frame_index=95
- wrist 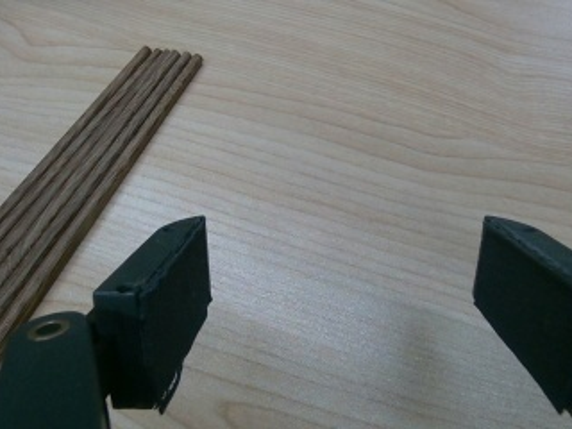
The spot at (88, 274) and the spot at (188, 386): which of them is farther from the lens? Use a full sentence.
Of the spot at (88, 274) and the spot at (188, 386), the camera is farther from the spot at (88, 274).

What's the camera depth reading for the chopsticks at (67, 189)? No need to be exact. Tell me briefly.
The chopsticks at (67, 189) sit 159 mm from the camera.

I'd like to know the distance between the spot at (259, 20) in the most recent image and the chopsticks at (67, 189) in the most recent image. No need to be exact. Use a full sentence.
A string stretched from the spot at (259, 20) in the most recent image to the chopsticks at (67, 189) in the most recent image would measure 129 mm.

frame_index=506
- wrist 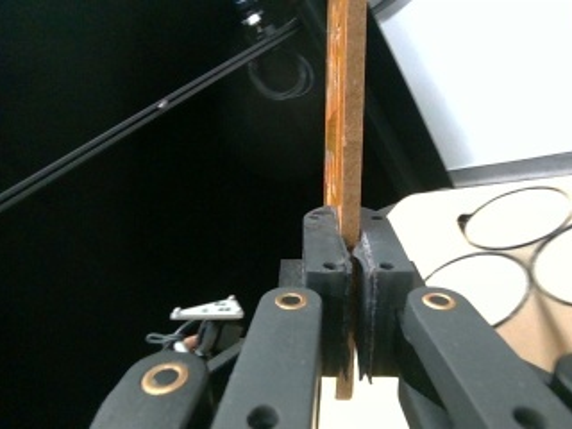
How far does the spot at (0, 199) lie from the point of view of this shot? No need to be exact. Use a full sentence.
Looking through the camera, the spot at (0, 199) is about 1077 mm away.

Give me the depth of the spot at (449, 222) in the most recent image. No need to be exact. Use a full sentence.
The image puts the spot at (449, 222) in the most recent image at a depth of 546 mm.

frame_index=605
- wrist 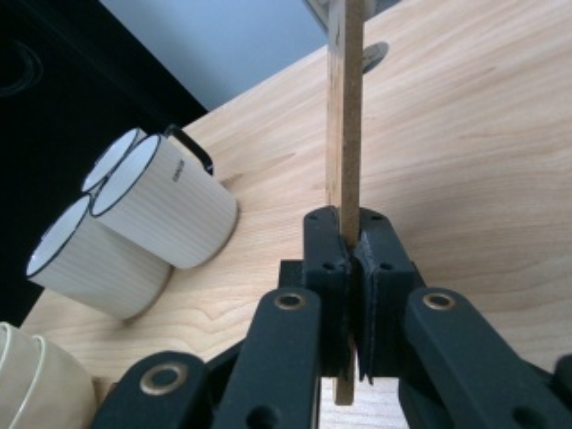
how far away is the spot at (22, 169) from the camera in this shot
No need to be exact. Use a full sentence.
Seen from the camera, the spot at (22, 169) lies at a depth of 1412 mm.

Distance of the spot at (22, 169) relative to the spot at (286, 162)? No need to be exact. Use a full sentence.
The direct distance between the spot at (286, 162) and the spot at (22, 169) works out to 1403 mm.

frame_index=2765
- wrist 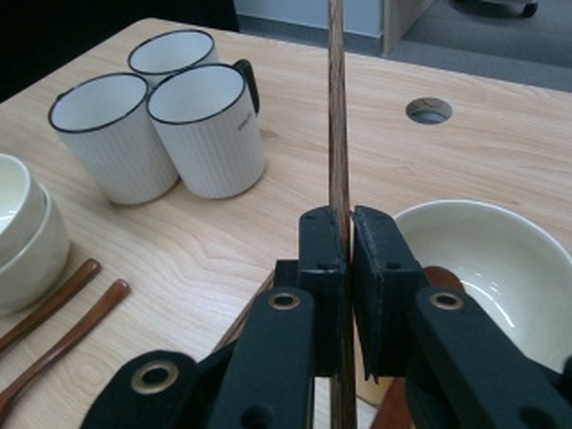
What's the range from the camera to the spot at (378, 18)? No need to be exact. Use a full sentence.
From where the picture was taken, the spot at (378, 18) is about 1528 mm away.

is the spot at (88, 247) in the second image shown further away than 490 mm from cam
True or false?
True.

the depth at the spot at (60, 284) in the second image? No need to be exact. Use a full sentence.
Along the camera's viewing axis, the spot at (60, 284) in the second image is 1145 mm out.

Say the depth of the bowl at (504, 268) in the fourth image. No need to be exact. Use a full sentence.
Seen from the camera, the bowl at (504, 268) in the fourth image lies at a depth of 246 mm.

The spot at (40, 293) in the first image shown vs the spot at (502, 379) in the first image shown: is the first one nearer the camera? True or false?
False.

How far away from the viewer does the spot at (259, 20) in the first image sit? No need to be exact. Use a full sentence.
From where the picture was taken, the spot at (259, 20) in the first image is about 208 mm away.

